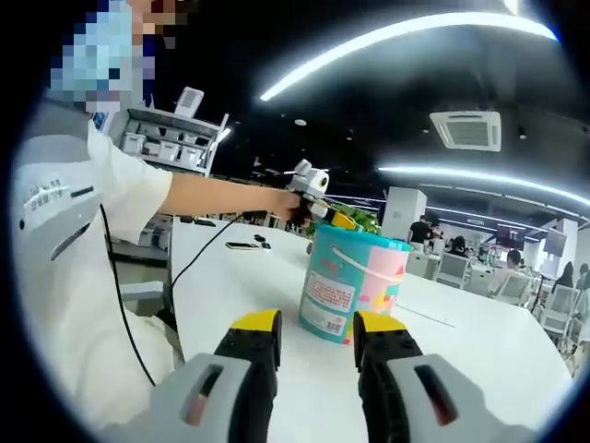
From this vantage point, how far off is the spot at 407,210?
Looking through the camera, the spot at 407,210 is about 518.3 cm away.

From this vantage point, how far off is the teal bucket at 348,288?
Looking through the camera, the teal bucket at 348,288 is about 30.4 cm away.

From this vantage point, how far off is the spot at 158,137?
Looking through the camera, the spot at 158,137 is about 243.6 cm away.

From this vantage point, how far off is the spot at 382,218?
Looking through the camera, the spot at 382,218 is about 572.7 cm away.

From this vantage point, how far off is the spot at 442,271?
Looking through the camera, the spot at 442,271 is about 217.5 cm away.

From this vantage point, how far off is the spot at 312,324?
Looking through the camera, the spot at 312,324 is about 33.4 cm away.

